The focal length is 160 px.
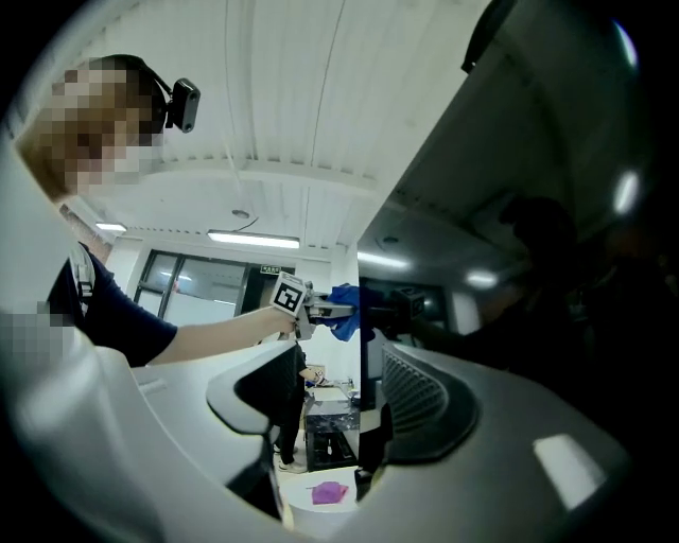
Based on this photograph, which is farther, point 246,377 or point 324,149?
point 324,149

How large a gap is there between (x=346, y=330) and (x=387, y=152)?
4.999 feet

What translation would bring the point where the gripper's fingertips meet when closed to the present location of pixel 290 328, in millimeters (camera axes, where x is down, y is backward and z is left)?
(91, -250, 114)

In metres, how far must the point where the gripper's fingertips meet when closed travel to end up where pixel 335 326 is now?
0.28

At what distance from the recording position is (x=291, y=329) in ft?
1.17

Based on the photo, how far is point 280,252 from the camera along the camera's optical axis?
2627mm

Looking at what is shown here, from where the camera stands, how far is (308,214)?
80.04 inches

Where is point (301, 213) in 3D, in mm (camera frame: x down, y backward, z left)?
(-706, -2016, 517)

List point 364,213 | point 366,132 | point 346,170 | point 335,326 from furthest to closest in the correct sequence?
1. point 364,213
2. point 346,170
3. point 366,132
4. point 335,326

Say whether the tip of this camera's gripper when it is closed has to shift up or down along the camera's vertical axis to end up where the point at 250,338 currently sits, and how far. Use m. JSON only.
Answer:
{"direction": "down", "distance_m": 0.101}

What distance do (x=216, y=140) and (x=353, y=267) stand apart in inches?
81.74

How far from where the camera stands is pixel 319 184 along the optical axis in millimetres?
1371

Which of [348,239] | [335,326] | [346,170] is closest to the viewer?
[335,326]

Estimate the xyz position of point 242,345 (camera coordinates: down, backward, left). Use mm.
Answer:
(165, -289, 209)

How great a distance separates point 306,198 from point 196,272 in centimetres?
272.1

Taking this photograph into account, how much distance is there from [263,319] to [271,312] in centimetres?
2.3

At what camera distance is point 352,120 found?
0.99 meters

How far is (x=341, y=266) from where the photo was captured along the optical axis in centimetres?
262.1

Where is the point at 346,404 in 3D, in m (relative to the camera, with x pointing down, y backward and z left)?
(1.154, -1.106, -0.043)

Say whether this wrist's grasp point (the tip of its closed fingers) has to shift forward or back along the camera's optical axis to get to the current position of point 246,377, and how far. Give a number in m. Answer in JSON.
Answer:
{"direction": "back", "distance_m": 0.054}

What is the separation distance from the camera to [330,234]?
243.0 centimetres

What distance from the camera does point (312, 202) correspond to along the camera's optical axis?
183.7 cm

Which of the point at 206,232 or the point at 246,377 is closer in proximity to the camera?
the point at 246,377

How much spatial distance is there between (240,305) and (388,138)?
3.11 metres

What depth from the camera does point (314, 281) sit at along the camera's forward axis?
267.2cm

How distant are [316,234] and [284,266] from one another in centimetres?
93.0

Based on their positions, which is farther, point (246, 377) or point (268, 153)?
point (268, 153)
